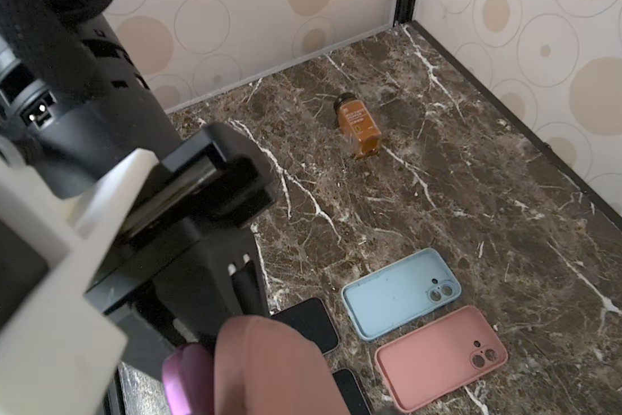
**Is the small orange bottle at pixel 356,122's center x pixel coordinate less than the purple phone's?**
no

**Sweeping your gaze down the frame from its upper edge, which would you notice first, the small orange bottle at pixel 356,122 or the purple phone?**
the small orange bottle

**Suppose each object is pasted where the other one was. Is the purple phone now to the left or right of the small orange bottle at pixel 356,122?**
right

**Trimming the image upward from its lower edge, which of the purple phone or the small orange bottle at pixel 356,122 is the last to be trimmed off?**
the small orange bottle

